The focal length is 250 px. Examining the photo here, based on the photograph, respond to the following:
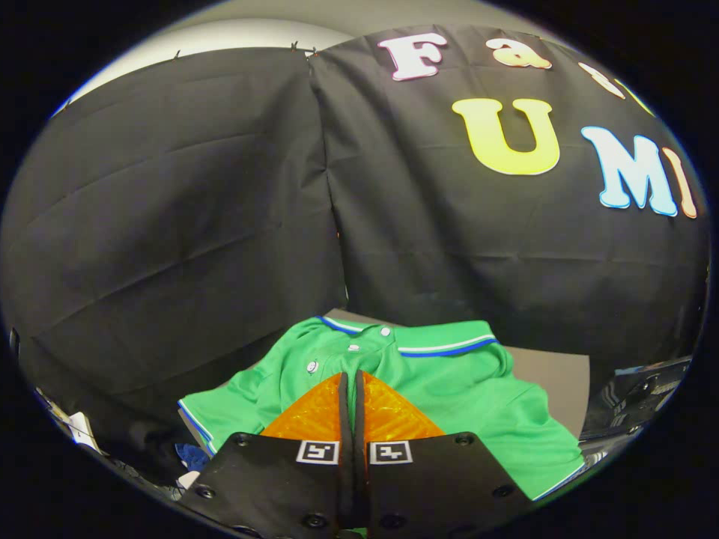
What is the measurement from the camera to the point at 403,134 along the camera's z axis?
0.669m

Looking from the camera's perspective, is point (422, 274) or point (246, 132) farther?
point (422, 274)

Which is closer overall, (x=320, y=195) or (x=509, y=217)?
(x=509, y=217)

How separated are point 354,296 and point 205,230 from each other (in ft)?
1.957

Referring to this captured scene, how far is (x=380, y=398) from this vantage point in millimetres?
104

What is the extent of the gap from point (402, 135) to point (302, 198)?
15.81 inches

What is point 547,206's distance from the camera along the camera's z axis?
53.1cm

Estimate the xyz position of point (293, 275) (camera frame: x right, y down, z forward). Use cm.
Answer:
(-20.7, 1.9, 74.9)

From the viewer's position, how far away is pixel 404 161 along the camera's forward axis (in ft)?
2.309

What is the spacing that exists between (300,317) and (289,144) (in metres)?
0.656

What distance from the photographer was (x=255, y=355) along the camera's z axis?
682 mm

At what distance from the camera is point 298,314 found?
77.8cm

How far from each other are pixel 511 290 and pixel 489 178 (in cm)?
40.2

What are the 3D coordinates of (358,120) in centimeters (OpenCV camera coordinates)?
(-0.3, -58.9, 69.3)

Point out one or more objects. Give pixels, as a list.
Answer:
- green polo shirt [463,397]
- grey table [549,382]

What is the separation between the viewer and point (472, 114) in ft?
1.802

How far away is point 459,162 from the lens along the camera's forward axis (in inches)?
24.92

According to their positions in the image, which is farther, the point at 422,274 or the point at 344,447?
the point at 422,274
